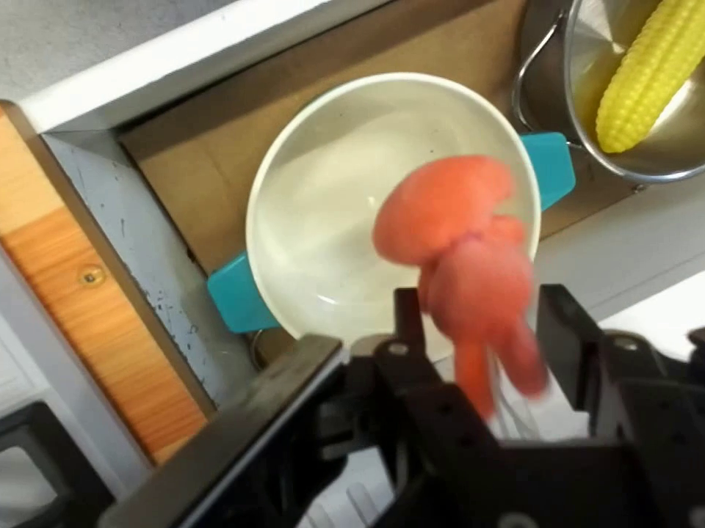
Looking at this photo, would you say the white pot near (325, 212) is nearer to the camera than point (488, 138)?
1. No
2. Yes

1. No

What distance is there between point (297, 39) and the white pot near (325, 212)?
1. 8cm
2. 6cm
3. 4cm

1. 8cm

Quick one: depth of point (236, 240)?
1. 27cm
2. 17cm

1. 27cm

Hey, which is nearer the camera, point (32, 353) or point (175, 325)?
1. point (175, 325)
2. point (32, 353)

2. point (32, 353)

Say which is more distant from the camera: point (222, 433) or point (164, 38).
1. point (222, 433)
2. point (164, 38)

2. point (164, 38)

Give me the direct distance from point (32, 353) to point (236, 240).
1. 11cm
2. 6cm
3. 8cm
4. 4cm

1. 11cm

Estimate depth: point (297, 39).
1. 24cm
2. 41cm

1. 24cm

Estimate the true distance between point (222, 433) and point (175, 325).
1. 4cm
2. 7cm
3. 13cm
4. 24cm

3. 13cm

